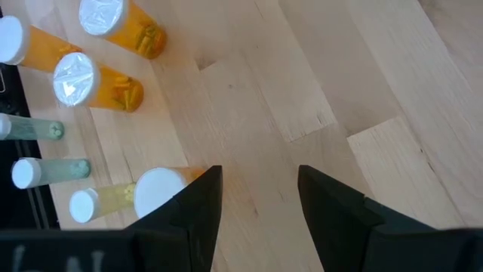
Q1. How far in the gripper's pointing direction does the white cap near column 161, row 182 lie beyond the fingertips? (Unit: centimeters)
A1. about 5.2 cm

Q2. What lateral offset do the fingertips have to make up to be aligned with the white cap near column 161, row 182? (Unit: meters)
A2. left by 0.065 m

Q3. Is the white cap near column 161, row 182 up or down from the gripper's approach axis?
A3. down

